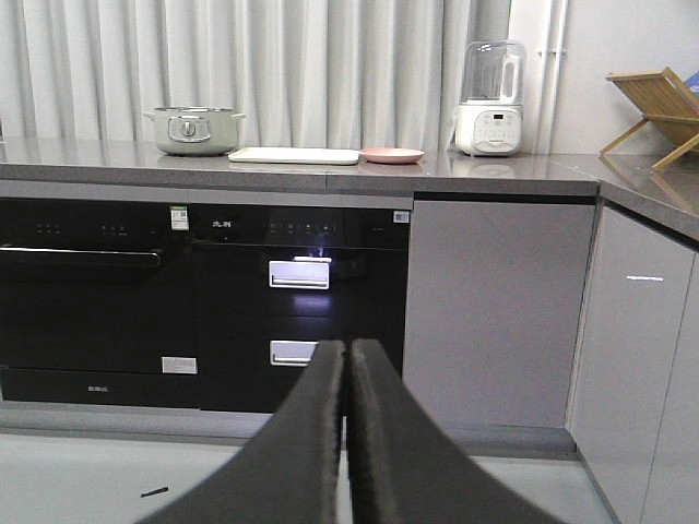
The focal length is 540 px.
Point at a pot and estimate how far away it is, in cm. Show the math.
Pixel: (200, 131)
Endpoints: (154, 131), (236, 131)
Size in pixels = 236 - 154 = 82 px
Physical size ≈ 24.0 cm
Distance = focal length × physical size / size in pixels = 540 × 24.0 / 82 = 158.0 cm
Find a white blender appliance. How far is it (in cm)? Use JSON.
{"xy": [488, 114], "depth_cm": 174.1}
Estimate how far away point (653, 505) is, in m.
1.081
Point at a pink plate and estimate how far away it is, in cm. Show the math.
Pixel: (382, 155)
Endpoints: (362, 155), (423, 155)
Size in pixels = 423 - 362 = 61 px
Physical size ≈ 18.1 cm
Distance = focal length × physical size / size in pixels = 540 × 18.1 / 61 = 160.2 cm
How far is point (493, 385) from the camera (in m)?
1.558
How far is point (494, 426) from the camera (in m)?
1.601
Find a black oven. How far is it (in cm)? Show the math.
Pixel: (289, 278)
Endpoints: (195, 307), (404, 312)
Size in pixels = √((404 - 195)² + (312 - 307)²) = 209 px
Physical size ≈ 58.6 cm
Distance = focal length × physical size / size in pixels = 540 × 58.6 / 209 = 151.4 cm
